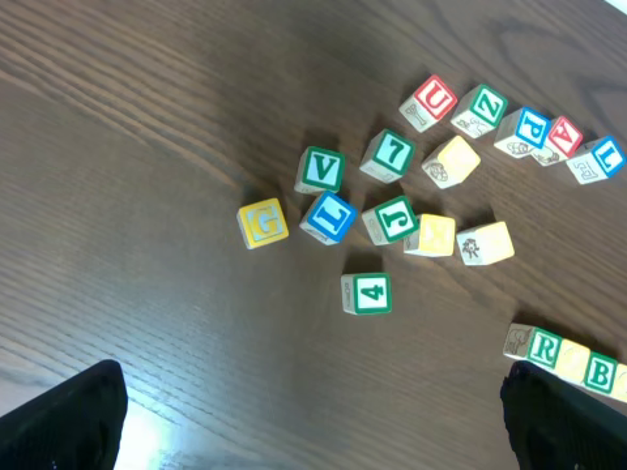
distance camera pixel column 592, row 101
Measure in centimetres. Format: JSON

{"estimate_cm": 42.7}

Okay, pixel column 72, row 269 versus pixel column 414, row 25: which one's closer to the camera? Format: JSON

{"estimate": "pixel column 72, row 269"}

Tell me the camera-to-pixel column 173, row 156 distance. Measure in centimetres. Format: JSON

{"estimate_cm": 32.9}

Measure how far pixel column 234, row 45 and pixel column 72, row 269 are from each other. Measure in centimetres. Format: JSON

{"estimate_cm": 21.7}

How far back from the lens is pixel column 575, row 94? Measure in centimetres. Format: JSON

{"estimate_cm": 42.3}

